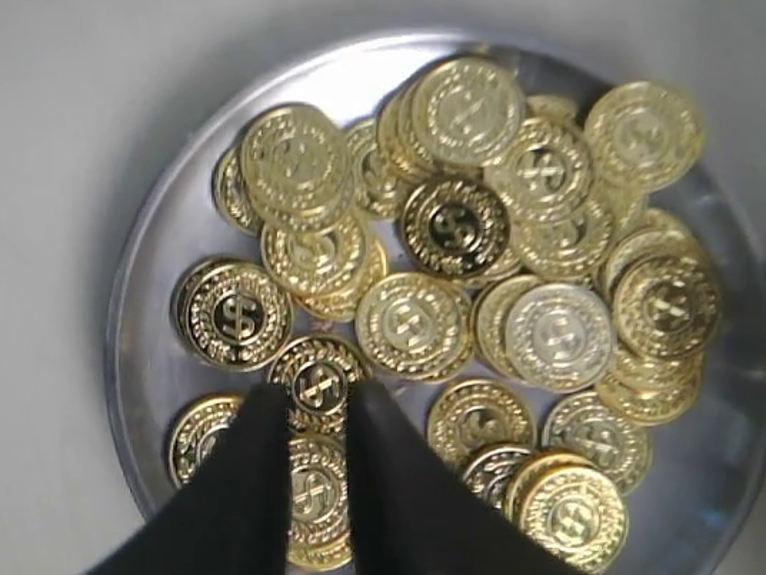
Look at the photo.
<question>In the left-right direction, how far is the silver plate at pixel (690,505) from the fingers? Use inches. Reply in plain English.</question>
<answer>The off-center distance of the silver plate at pixel (690,505) from the gripper centerline is 5 inches to the right.</answer>
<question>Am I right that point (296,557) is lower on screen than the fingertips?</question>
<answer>Yes.</answer>
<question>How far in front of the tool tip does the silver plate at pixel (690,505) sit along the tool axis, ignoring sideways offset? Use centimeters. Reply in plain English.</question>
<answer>Only counting the approach direction, the silver plate at pixel (690,505) is forward of the fingertip plane by 7 centimeters.</answer>
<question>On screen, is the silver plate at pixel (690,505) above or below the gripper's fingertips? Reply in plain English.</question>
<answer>The silver plate at pixel (690,505) appears below the gripper's fingertips in the camera image.</answer>
